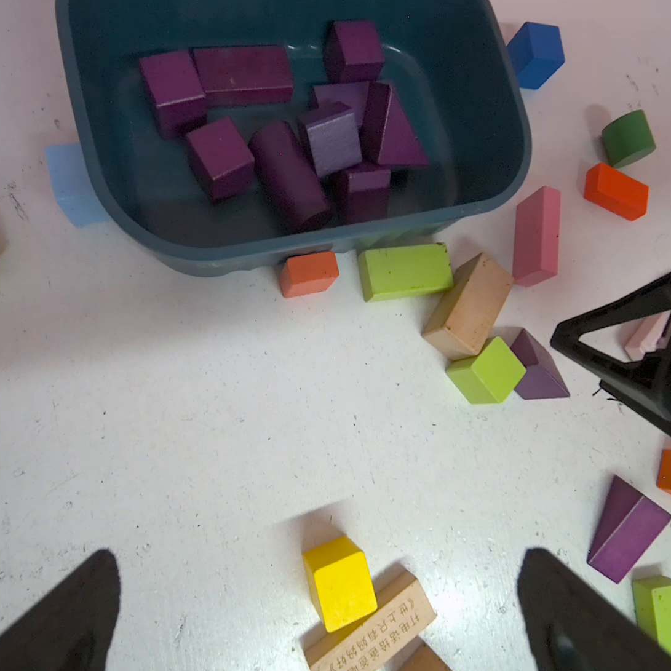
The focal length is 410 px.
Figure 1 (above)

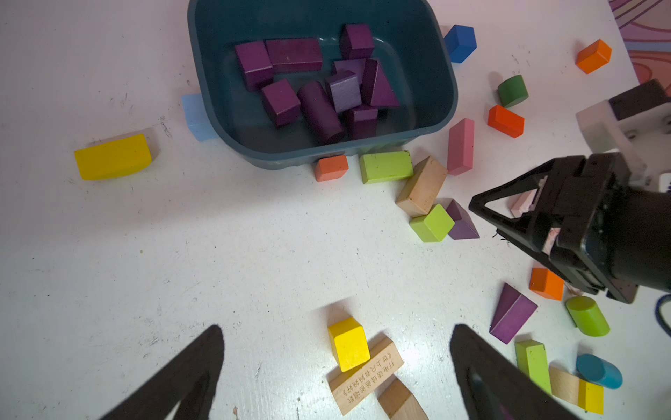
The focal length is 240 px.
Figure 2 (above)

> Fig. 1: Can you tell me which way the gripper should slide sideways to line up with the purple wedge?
right
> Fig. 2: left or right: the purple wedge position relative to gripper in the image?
right
